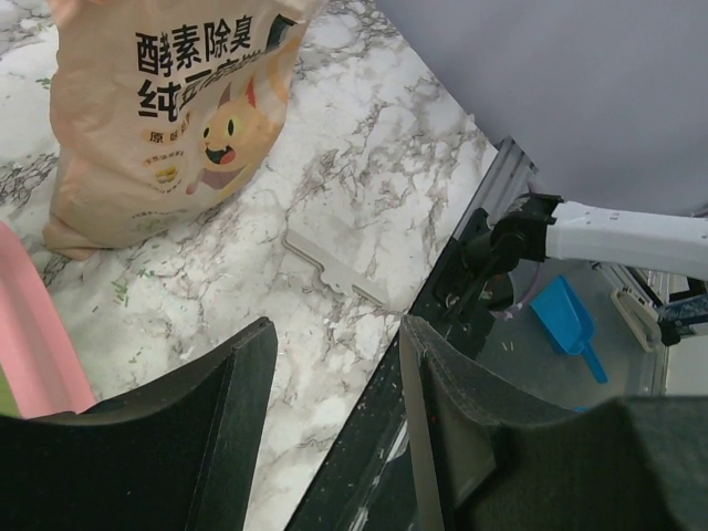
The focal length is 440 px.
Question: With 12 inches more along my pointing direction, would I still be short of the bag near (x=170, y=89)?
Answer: nope

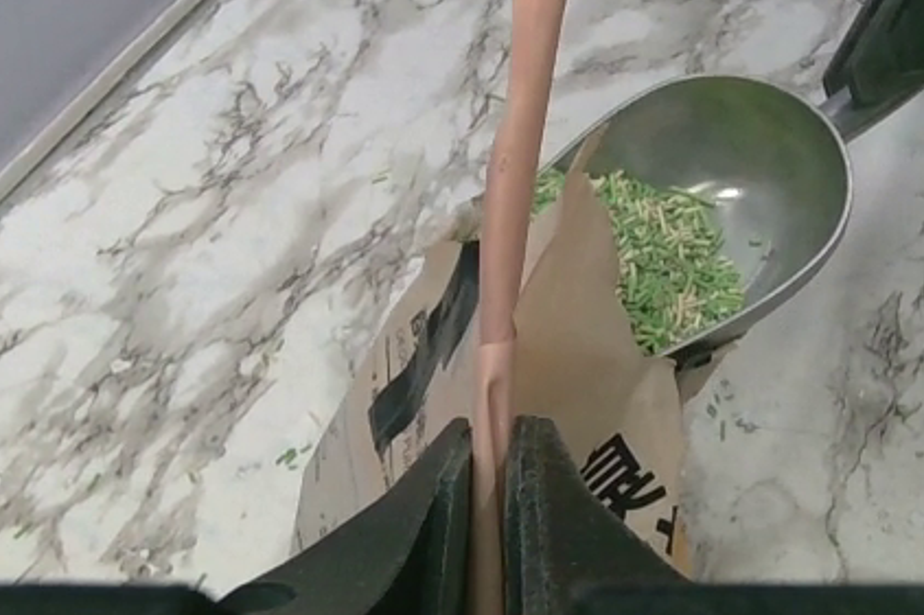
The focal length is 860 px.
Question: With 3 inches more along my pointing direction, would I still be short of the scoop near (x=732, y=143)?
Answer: yep

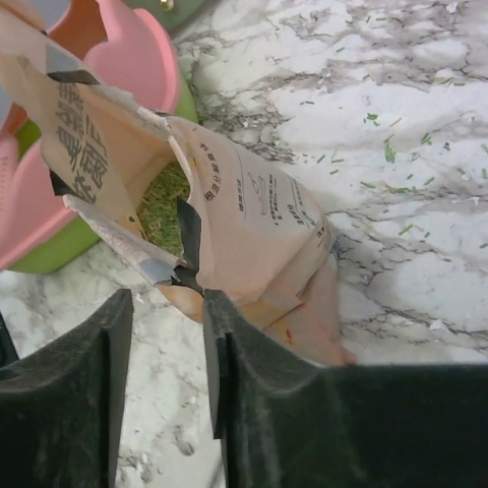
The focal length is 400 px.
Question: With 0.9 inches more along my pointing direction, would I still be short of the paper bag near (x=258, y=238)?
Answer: yep

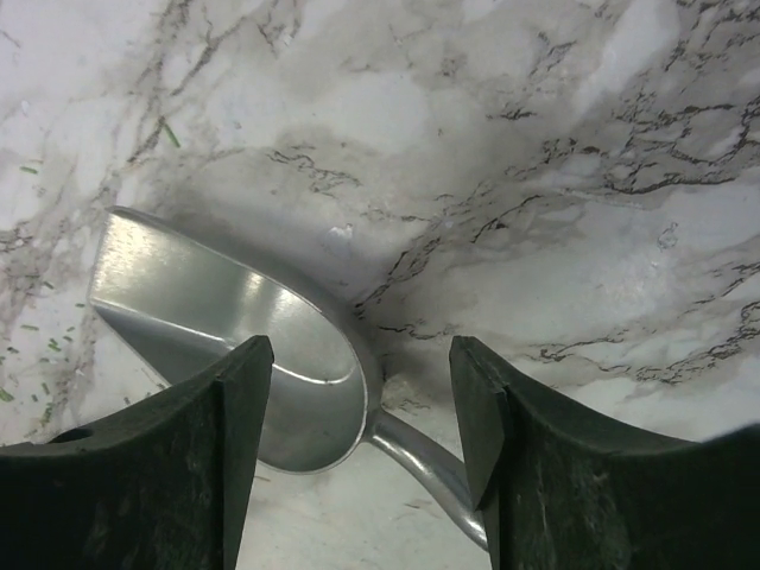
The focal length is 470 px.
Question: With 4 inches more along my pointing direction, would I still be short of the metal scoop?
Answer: nope

